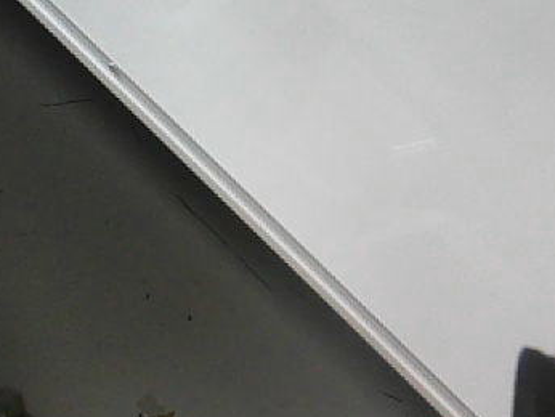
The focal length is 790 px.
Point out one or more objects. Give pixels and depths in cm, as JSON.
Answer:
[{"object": "grey floor", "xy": [0, 196], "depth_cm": 111.5}]

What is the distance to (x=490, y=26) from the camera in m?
0.37

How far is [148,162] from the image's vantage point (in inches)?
46.12

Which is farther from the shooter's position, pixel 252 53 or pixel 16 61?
pixel 16 61

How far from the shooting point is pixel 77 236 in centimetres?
111.9

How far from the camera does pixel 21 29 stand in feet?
3.92

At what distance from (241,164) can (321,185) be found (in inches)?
2.13

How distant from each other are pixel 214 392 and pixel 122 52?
0.70 meters

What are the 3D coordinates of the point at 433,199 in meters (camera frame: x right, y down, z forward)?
(0.083, -0.005, 0.419)

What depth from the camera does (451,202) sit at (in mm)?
415

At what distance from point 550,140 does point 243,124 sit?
0.17m

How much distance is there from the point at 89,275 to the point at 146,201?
0.447ft

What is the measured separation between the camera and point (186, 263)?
44.71 inches

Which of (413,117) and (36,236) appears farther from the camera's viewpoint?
(36,236)

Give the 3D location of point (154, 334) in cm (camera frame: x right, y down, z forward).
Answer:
(-17.1, 17.6, 109.5)

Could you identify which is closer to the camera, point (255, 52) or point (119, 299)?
point (255, 52)

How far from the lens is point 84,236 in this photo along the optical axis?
44.10 inches

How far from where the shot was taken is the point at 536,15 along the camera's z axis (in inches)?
13.99
